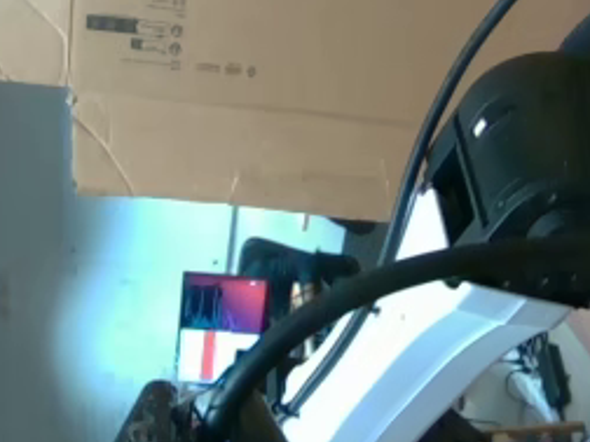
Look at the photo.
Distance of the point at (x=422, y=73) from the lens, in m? around 1.020 metres
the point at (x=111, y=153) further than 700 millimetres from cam yes
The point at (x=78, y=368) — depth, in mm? around 3992 millimetres
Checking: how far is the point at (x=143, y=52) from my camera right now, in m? around 0.981 metres
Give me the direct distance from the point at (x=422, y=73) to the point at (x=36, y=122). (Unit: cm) around 281.6 centimetres
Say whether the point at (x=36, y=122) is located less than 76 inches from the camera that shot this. no
